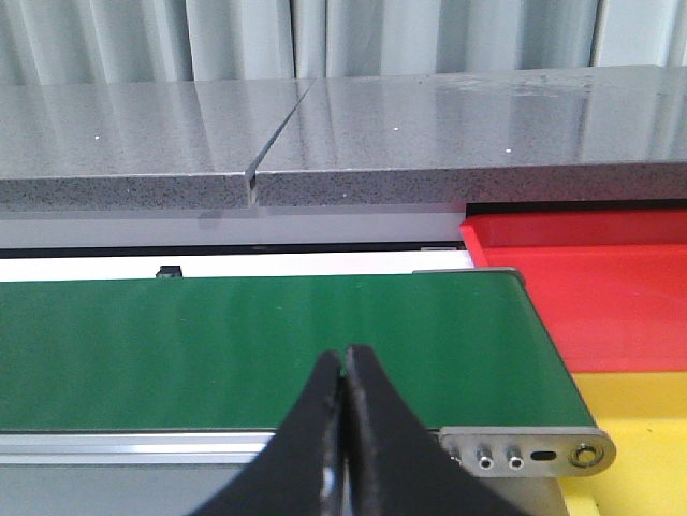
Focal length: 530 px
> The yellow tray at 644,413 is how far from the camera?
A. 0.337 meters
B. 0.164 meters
A
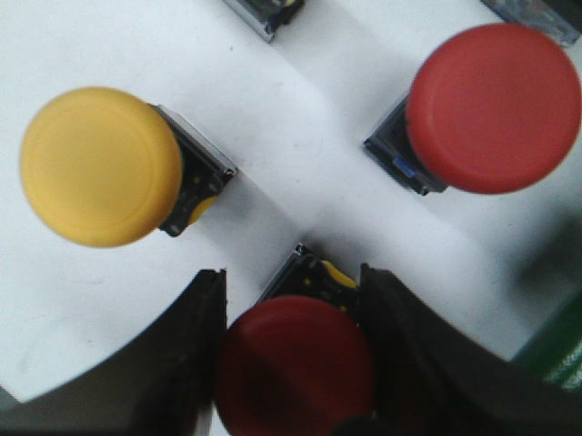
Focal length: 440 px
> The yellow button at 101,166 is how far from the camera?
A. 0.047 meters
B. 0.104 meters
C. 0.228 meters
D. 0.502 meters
B
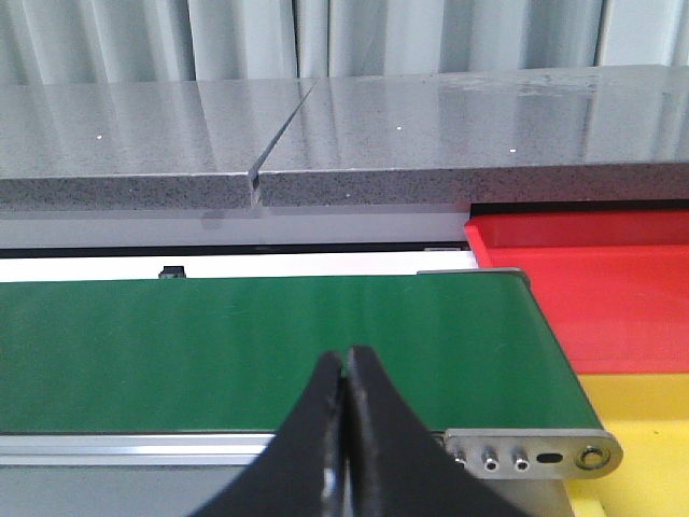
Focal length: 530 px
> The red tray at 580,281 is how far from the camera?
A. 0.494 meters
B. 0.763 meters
A
